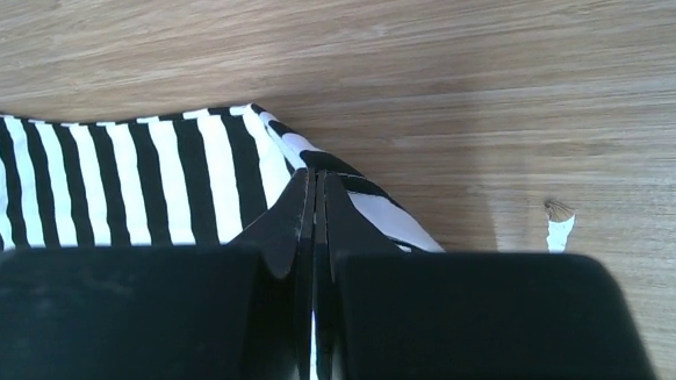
For the small white scrap, what's the left/right correction for the gripper?
(a) 10 cm right (b) 10 cm left
=> (a) 10 cm right
Check: the striped cloth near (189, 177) lies to the left of the end effector?
(a) Yes (b) No
=> (a) Yes
After a 3 cm push forward along its pointing axis, is the end effector still shy of the striped cloth?
(a) No (b) Yes
=> (b) Yes
